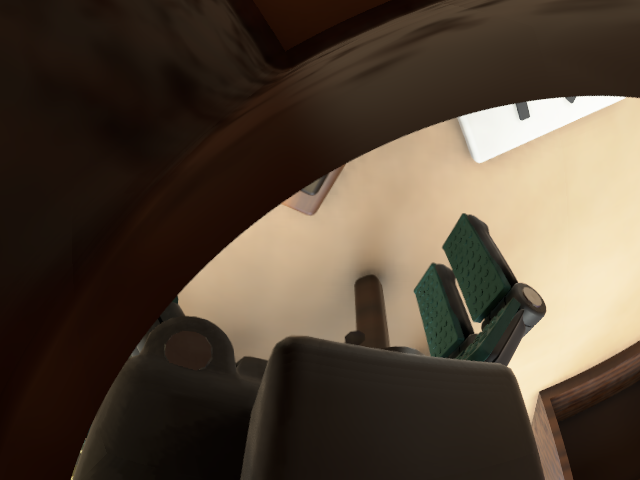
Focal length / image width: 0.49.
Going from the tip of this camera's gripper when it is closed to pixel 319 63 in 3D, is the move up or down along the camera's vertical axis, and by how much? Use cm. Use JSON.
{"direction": "up", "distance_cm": 6.2}

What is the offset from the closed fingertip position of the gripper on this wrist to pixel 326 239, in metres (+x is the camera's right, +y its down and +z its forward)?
(0.005, 0.007, 0.194)

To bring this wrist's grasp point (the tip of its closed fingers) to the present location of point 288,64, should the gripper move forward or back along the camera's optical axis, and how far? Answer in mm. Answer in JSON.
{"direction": "forward", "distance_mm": 85}

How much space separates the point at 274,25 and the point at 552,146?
282mm

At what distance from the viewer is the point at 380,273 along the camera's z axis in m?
0.356

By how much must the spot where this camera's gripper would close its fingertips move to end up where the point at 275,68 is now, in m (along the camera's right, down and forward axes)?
(-0.036, -0.124, 0.080)

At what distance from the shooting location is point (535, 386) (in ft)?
1.843

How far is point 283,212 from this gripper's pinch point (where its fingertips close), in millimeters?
181

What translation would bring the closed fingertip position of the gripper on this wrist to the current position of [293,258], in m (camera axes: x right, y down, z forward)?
(-0.031, 0.028, 0.212)

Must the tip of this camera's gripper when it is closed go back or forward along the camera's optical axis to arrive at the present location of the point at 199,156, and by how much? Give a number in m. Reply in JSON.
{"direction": "back", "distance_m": 0.070}

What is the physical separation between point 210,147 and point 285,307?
13.76 inches

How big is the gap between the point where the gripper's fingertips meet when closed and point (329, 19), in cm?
17.5

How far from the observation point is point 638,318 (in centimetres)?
42.2

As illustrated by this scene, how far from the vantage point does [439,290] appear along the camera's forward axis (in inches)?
5.25

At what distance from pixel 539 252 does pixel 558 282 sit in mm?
86

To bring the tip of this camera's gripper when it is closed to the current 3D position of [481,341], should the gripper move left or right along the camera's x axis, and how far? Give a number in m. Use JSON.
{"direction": "right", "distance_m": 0.041}

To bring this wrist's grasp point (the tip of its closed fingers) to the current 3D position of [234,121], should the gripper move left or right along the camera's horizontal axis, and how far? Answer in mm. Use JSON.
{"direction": "left", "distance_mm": 27}

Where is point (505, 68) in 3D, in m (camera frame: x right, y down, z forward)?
(0.015, -0.013, 0.019)

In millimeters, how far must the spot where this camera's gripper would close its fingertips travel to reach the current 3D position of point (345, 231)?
189

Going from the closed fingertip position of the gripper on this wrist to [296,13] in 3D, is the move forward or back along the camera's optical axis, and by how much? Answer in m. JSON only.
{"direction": "forward", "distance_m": 0.064}
